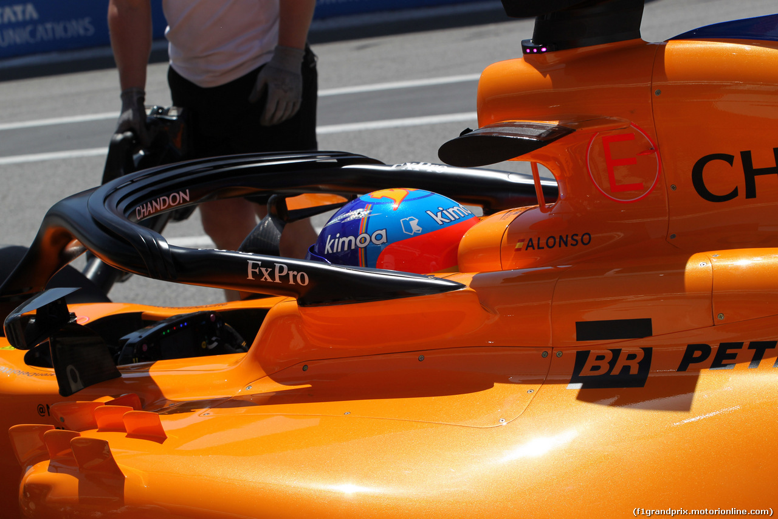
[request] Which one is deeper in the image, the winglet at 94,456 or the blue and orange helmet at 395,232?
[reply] The blue and orange helmet is deeper.
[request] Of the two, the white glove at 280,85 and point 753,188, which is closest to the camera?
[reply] Looks like point 753,188.
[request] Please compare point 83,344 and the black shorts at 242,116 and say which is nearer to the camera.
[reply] Closer: point 83,344
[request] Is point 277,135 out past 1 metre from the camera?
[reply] yes
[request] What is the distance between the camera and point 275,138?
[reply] That's 2.59 metres.
